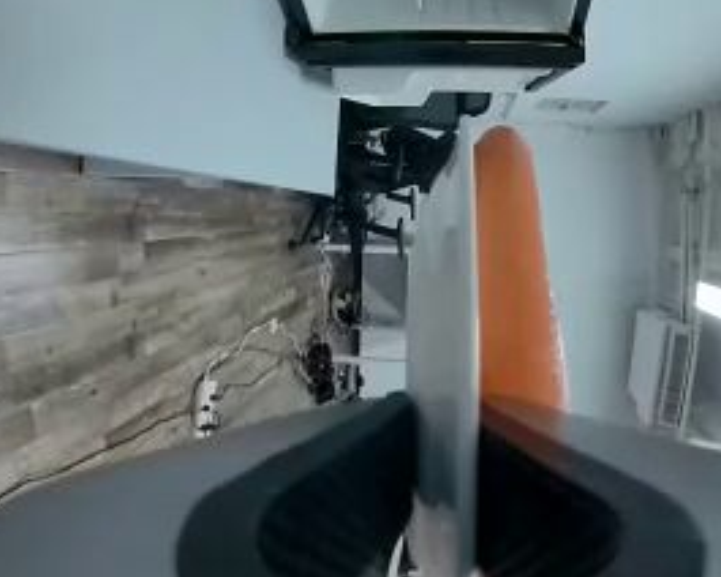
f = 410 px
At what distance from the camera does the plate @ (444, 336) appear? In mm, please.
106mm
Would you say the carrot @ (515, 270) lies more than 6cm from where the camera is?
yes
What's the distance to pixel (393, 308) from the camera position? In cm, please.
376.7cm
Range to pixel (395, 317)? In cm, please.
378.5cm
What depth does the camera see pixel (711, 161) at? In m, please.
2.467m
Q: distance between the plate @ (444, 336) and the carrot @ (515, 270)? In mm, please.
32mm
